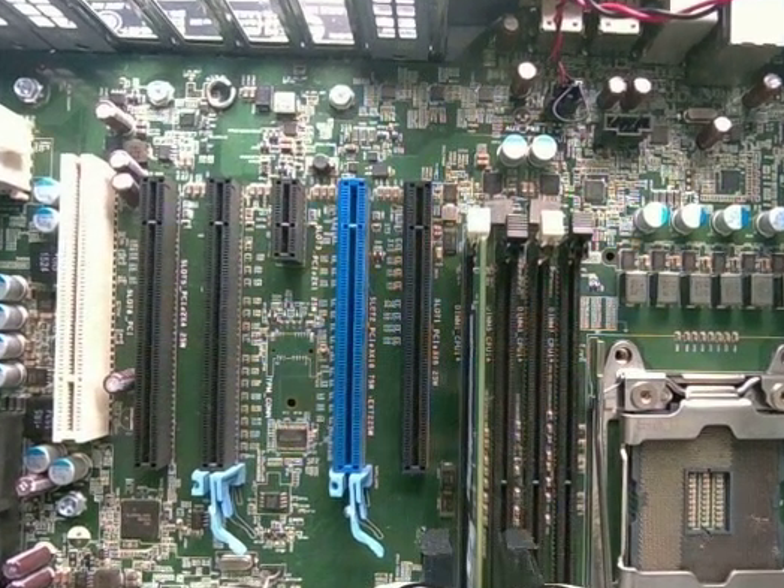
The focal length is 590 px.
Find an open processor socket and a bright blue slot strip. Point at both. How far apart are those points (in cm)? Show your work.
Open processor socket: at (712, 481), depth ≈ 19.3 cm
Bright blue slot strip: at (350, 335), depth ≈ 18.5 cm
Difference across the image ≈ 12.7 cm
Depth difference = 19.3 - 18.5 = 0.8 cm
Straight-line distance = √(difference across the image² + depth difference²) = √(12.7² + 0.8²) = 12.7 cm
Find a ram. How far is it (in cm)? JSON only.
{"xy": [478, 412], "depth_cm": 16.5}
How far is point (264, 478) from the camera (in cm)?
18.9
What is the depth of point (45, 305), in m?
0.19
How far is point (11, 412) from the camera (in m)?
0.18
